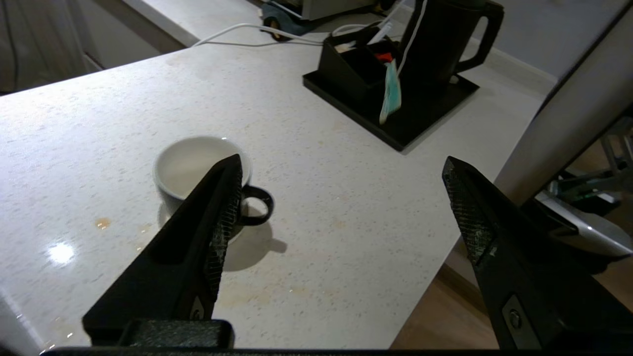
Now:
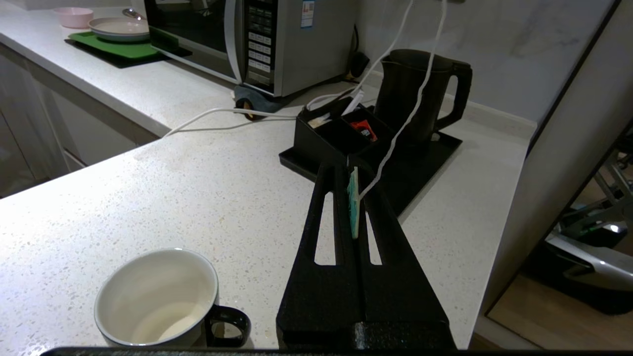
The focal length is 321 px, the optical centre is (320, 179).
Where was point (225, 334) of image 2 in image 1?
[249, 214]
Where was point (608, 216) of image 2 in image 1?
[605, 186]
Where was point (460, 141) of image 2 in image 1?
[477, 87]
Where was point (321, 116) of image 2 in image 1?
[347, 43]
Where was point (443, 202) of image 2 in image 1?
[450, 140]
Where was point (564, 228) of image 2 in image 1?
[560, 192]
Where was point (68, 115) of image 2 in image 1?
[91, 16]
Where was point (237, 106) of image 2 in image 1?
[265, 24]
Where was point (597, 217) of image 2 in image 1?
[594, 186]
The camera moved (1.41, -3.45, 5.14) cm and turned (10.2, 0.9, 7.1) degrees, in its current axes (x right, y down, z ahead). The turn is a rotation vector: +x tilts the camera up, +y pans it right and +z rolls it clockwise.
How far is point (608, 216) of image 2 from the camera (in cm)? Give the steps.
Same point in image 1: (605, 186)
Lens distortion: small
Corrected for the turn = (605, 186) rotated by (-10.2, -0.9, -7.1) degrees = (601, 208)
Disparity in y = 208 − 216 = -8 px, too small to triangulate
Estimated depth ≈ 144.2 cm
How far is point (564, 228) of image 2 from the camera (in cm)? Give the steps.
Same point in image 1: (560, 192)
Lens distortion: small
Corrected for the turn = (560, 192) rotated by (-10.2, -0.9, -7.1) degrees = (559, 220)
Disparity in y = 220 − 228 = -8 px, too small to triangulate
Estimated depth ≈ 147.0 cm
